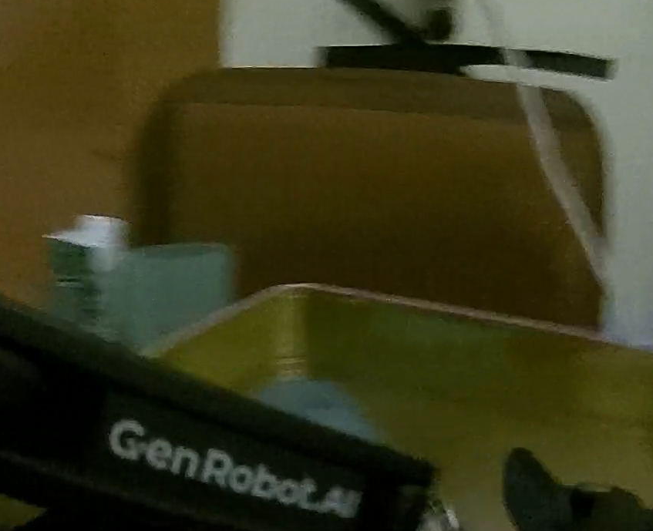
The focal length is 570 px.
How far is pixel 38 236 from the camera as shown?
0.442 meters

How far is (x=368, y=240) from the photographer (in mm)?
398

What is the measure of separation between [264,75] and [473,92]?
0.148 metres

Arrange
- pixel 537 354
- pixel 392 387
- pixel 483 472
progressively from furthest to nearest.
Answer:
1. pixel 392 387
2. pixel 537 354
3. pixel 483 472

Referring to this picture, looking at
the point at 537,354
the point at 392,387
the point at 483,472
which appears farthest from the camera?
the point at 392,387

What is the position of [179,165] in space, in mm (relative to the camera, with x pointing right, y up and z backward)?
(-108, 74, -404)

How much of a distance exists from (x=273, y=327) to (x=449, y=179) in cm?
15.4

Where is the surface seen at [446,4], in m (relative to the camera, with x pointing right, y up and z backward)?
(0.080, 0.192, -0.379)

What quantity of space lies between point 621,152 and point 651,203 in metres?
0.051

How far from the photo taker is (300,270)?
0.408 m

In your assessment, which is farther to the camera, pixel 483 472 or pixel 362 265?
pixel 362 265

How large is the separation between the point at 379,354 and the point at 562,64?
25.5cm

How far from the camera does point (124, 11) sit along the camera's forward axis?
15.19 inches

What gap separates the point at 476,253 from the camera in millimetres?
393

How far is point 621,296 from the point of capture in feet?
1.400

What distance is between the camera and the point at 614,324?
430 millimetres

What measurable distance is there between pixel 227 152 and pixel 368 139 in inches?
3.89

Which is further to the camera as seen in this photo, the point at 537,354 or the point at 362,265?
the point at 362,265

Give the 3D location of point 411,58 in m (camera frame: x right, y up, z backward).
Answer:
(0.057, 0.150, -0.390)

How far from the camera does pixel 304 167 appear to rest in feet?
1.285

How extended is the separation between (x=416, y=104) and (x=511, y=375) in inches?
7.54

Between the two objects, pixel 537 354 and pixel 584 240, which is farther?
pixel 584 240

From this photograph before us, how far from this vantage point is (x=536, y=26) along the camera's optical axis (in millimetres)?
386
